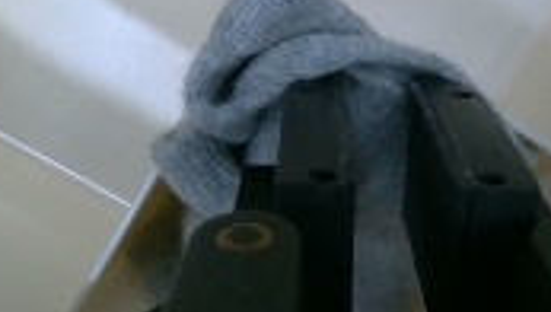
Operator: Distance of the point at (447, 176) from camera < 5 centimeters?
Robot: no
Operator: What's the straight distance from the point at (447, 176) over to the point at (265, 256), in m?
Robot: approximately 0.025 meters
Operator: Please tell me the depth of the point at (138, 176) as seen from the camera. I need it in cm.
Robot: approximately 15.8 centimeters
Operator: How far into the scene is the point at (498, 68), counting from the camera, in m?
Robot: approximately 0.150 meters
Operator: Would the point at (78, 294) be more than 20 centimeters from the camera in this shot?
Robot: no
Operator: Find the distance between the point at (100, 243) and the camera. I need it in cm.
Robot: approximately 15.0 centimeters
